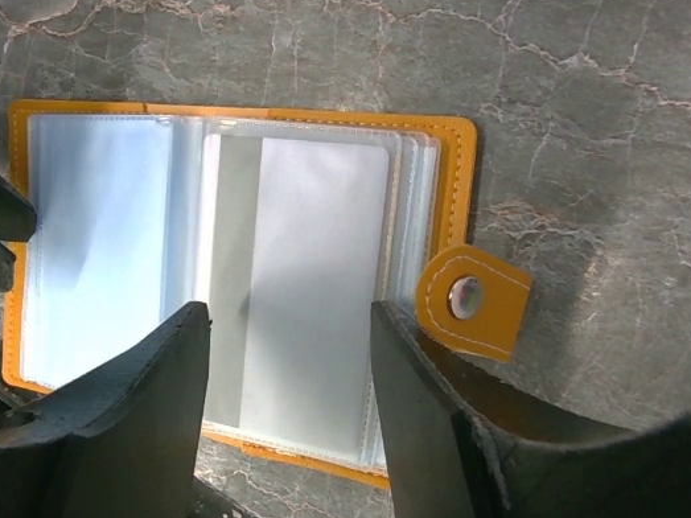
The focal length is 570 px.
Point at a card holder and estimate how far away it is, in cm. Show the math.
Location: (279, 213)
Endpoints: (259, 454), (273, 110)
Span in pixels = √((273 - 259)² + (454 - 110)²) = 344 px
Physical span ≈ 10.4 cm
Distance from the camera = focal length · physical span / span in pixels = 570 · 10.4 / 344 = 17.2 cm
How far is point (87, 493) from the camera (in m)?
0.062
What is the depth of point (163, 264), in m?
0.175
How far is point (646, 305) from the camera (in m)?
0.138
